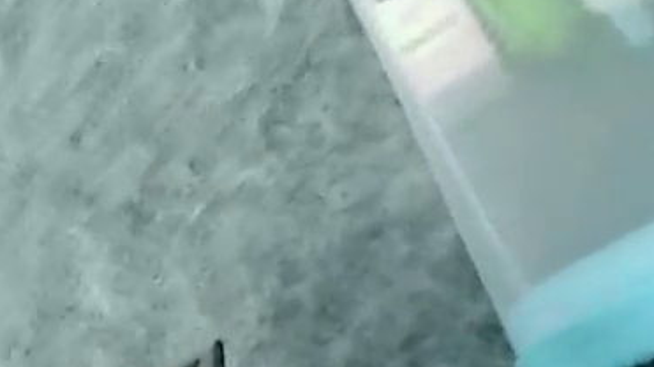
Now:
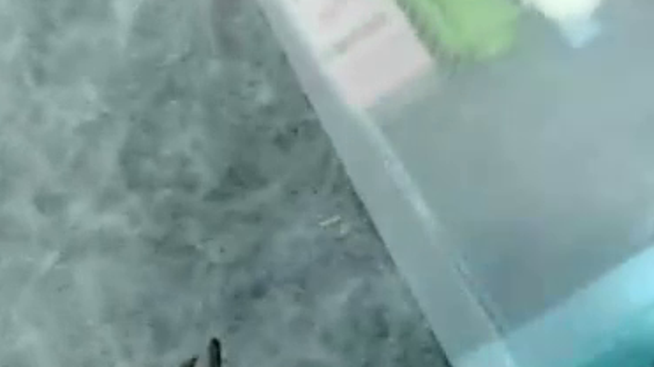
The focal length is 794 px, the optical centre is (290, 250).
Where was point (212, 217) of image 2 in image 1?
[337, 167]
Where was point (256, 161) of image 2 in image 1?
[377, 118]
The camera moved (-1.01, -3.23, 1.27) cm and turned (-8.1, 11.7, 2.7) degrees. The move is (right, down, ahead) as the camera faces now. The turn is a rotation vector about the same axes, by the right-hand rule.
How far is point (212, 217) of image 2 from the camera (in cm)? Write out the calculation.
Same point in image 1: (337, 167)
Lens distortion: small
With the camera's turn undone = (337, 167) rotated by (8.1, -11.7, -2.7) degrees = (166, 51)
Disparity in y = 51 - 217 = -166 px
Pixels from centre = 51 - 250 = -199 px
Depth = (focal length * move down - pixels from centre * move ahead) / disparity = (794 * (-3.23) - (-199) * 1.27) / (-166) = (-2564.62 - (-252.73)) / (-166) = -2311.89 / (-166) = 13.9 cm
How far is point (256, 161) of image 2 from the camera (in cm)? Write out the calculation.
Same point in image 1: (377, 118)
Lens distortion: small
With the camera's turn undone = (377, 118) rotated by (8.1, -11.7, -2.7) degrees = (205, -1)
Disparity in y = -1 - 161 = -162 px
Pixels from centre = -1 - 250 = -251 px
Depth = (focal length * move down - pixels from centre * move ahead) / disparity = (794 * (-3.23) - (-251) * 1.27) / (-162) = (-2564.62 - (-318.77)) / (-162) = -2245.85 / (-162) = 13.9 cm
